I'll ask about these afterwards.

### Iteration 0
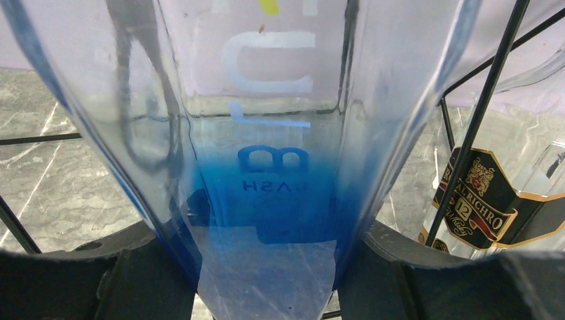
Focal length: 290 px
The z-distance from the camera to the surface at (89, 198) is 265 mm.

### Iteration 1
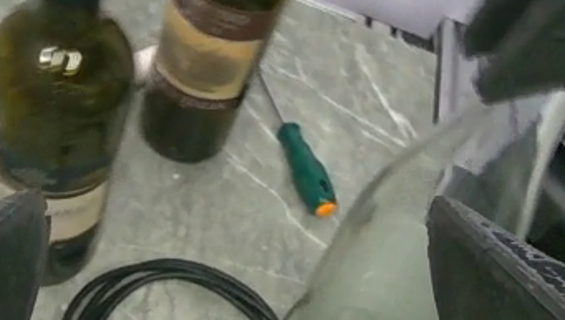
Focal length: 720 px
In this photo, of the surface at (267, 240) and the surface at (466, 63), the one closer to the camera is the surface at (267, 240).
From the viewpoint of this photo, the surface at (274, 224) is 558 mm away.
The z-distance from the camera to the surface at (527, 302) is 97 mm.

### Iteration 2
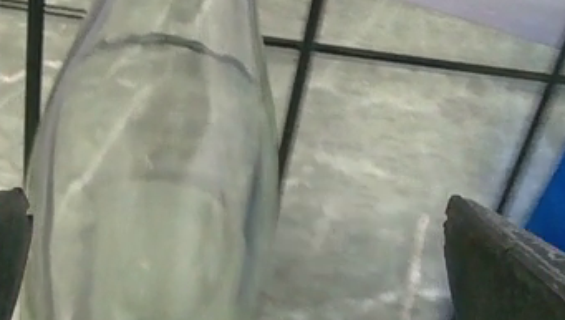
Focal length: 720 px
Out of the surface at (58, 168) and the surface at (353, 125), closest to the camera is the surface at (58, 168).

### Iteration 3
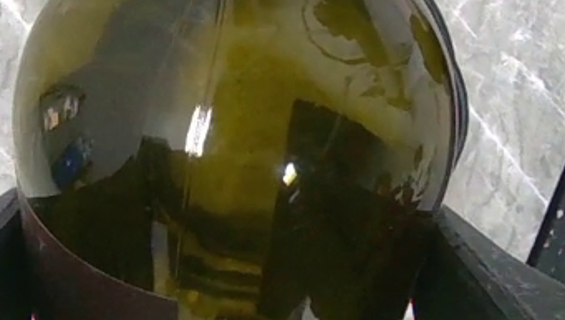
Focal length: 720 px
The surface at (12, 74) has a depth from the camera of 281 mm.
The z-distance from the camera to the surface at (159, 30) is 89 mm.
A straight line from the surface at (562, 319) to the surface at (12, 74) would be 246 mm long.
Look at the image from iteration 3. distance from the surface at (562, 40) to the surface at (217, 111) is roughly 300 mm
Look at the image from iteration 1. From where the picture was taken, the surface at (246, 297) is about 502 mm away.
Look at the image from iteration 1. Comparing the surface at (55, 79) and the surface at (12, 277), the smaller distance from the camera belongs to the surface at (12, 277).
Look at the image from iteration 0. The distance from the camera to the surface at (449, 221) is 198 mm.
